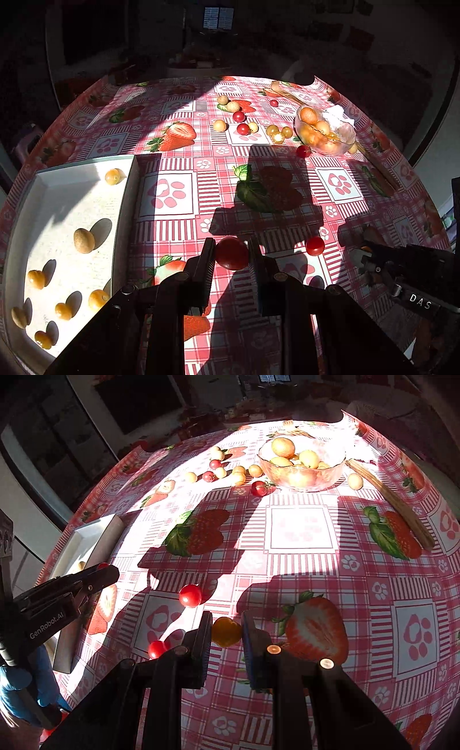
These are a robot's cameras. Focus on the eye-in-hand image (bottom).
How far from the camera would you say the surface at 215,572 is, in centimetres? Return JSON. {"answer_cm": 18}
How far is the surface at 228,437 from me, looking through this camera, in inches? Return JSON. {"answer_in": 16}
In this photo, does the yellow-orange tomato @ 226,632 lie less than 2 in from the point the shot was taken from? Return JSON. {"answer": false}
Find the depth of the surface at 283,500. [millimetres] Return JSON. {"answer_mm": 207}
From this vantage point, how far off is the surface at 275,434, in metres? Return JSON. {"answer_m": 0.35}
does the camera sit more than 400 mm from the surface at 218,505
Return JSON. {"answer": false}
